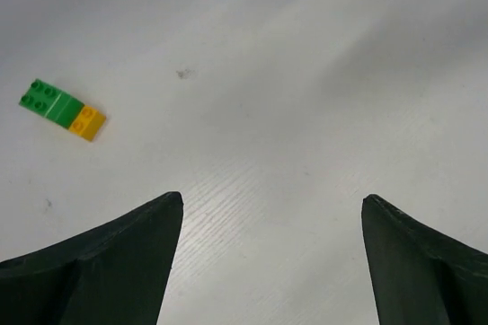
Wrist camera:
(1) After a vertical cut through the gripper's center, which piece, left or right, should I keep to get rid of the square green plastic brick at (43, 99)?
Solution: right
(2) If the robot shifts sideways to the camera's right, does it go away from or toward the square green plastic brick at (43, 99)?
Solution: away from
